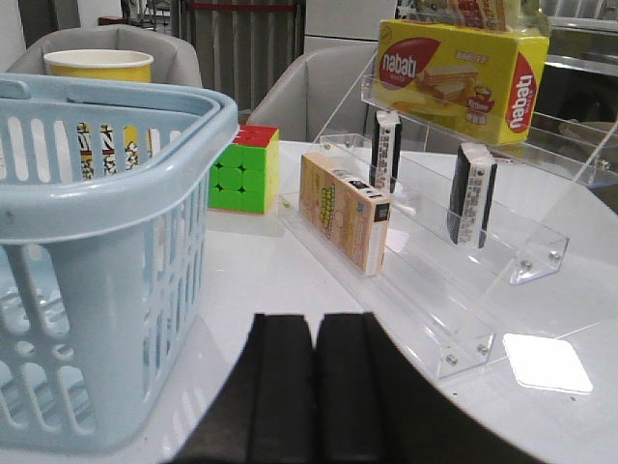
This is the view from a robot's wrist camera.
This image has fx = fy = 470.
Prompt: Depth to the spot at pixel [507, 49], please. Give it in meters. Round it. Format: JSON
Response: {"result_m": 0.39}

Prompt: From this vantage point, how far off is the spot at pixel [439, 326]? Give it in meters. Round it. Format: JSON
Response: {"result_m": 0.42}

Prompt: Distance, the spot at pixel [445, 443] to the spot at pixel [439, 326]? Give it in meters. Round it. Format: JSON
Response: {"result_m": 0.37}

Prompt: In this image, which is closer: the spot at pixel [69, 403] or the spot at pixel [491, 201]? Format: JSON
Response: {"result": "spot at pixel [69, 403]"}

Prompt: depth from camera for the spot at pixel [86, 204]
Give it in meters. Round it. Format: JSON
Response: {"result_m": 0.19}

Prompt: The spot at pixel [117, 419] is how far from the camera? Give it in meters. Round it. Format: JSON
Response: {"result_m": 0.28}

